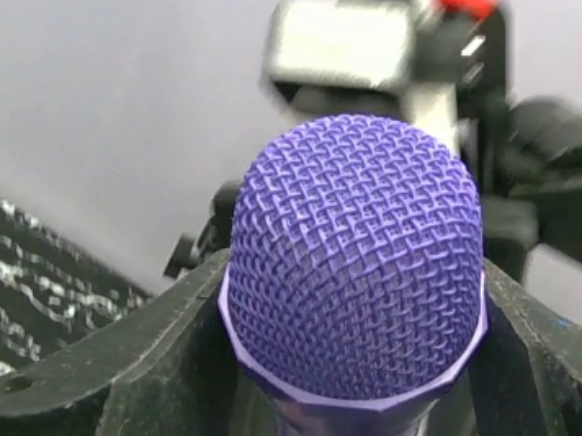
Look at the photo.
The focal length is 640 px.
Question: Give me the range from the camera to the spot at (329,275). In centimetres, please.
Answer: The camera is 9.6 centimetres from the spot at (329,275).

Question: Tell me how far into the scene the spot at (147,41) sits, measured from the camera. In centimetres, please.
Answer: Close to 72.7 centimetres.

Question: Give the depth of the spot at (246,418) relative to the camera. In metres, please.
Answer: Approximately 0.207 metres.

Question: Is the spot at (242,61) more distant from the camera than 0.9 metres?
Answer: no

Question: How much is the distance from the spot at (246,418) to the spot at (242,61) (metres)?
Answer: Around 0.546 metres.

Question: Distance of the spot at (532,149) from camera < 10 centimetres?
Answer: no

